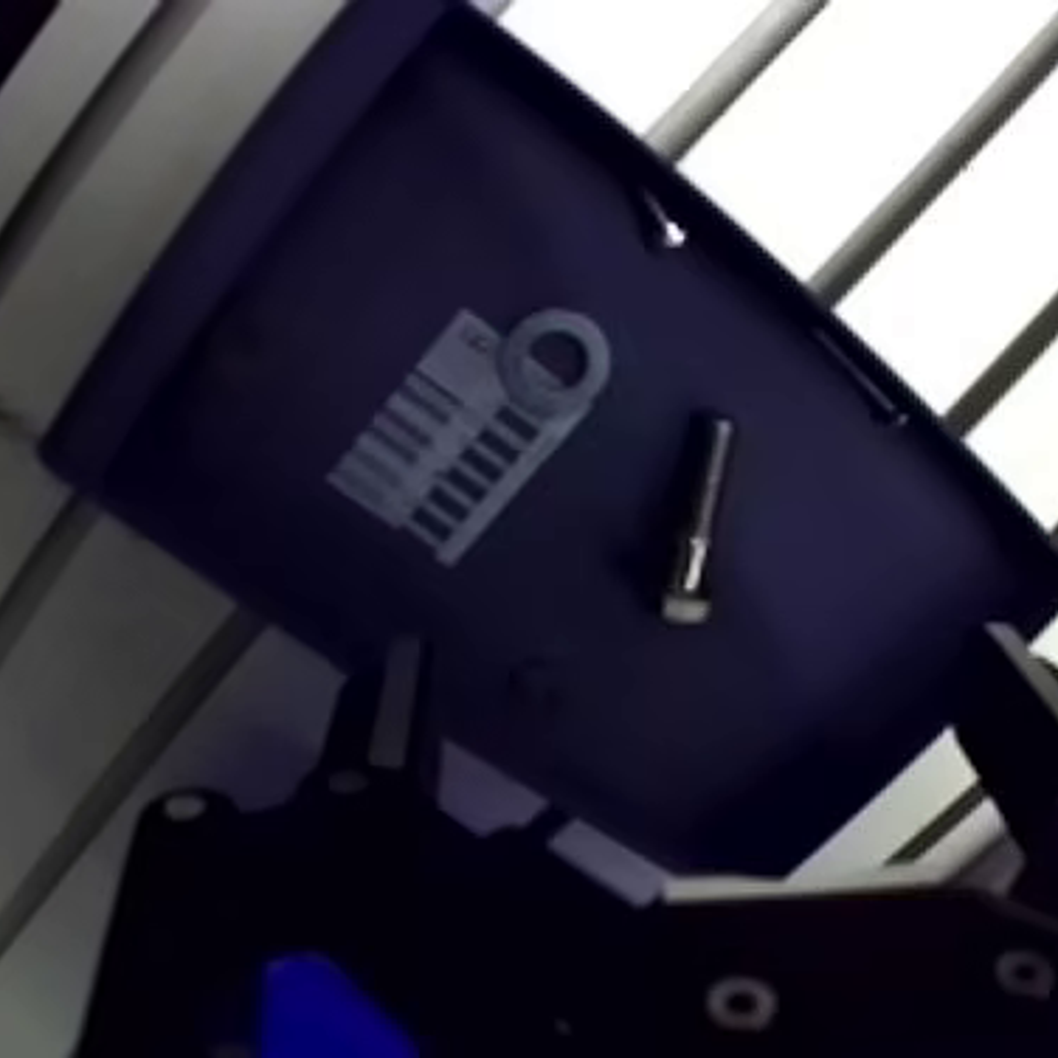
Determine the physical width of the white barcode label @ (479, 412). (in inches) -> 1.4 in.
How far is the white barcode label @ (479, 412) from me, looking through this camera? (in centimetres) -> 23.6 cm.
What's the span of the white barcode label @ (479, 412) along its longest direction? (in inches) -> 2.5 in.
